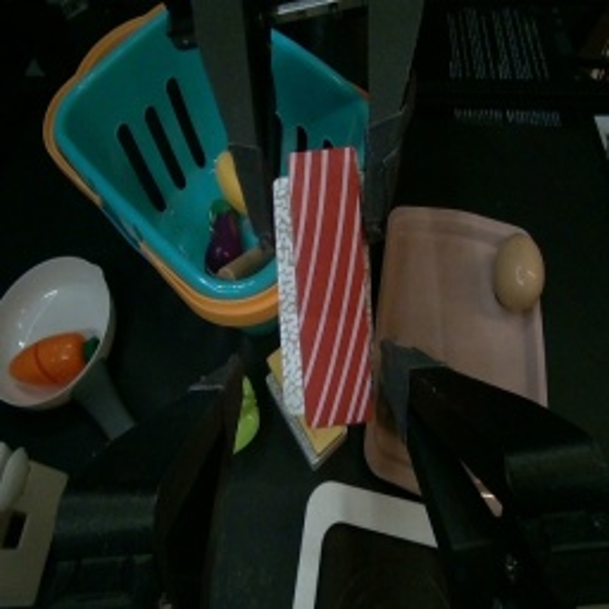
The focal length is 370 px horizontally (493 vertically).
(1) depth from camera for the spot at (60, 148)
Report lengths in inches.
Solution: 11.7 inches.
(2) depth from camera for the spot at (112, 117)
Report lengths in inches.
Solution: 14.0 inches.
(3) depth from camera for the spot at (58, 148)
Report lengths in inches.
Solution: 11.8 inches.
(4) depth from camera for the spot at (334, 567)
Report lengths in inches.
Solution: 10.3 inches.
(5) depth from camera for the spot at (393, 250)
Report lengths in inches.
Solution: 15.3 inches.
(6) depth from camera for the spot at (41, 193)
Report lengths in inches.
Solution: 17.3 inches.
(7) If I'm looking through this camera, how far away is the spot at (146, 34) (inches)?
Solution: 13.9 inches.
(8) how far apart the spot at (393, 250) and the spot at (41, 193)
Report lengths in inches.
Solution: 16.2 inches.
